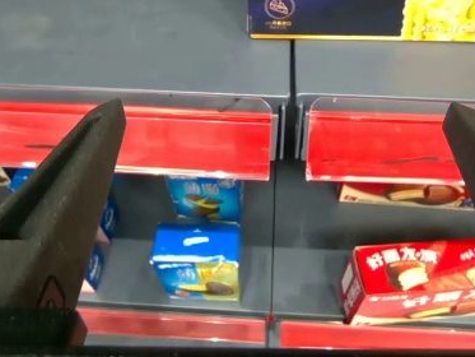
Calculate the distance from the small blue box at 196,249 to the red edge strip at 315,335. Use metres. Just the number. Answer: 0.212
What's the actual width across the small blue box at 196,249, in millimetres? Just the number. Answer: 97
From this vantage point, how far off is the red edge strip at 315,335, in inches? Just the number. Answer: 21.3
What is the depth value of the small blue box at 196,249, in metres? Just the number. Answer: 0.462
